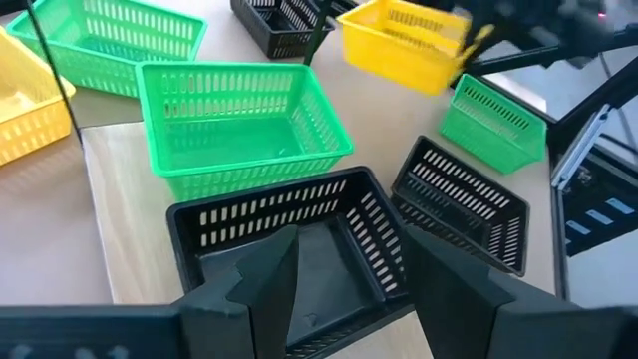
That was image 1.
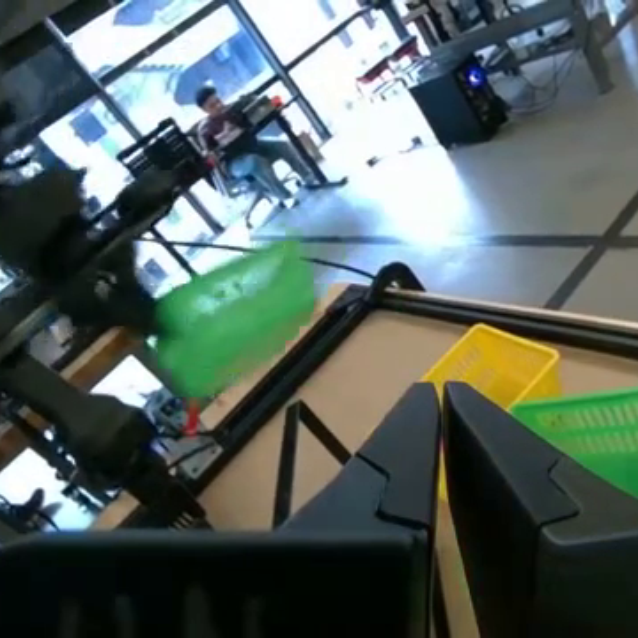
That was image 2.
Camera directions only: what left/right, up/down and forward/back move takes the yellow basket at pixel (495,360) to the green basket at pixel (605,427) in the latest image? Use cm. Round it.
6 centimeters right, 4 centimeters down, 14 centimeters back
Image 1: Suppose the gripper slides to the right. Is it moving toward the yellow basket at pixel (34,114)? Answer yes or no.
no
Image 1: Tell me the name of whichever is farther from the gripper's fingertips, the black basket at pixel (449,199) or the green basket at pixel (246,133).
the black basket
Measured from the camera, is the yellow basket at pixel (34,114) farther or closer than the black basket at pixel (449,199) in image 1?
closer
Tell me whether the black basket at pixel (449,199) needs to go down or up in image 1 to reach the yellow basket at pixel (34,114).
up
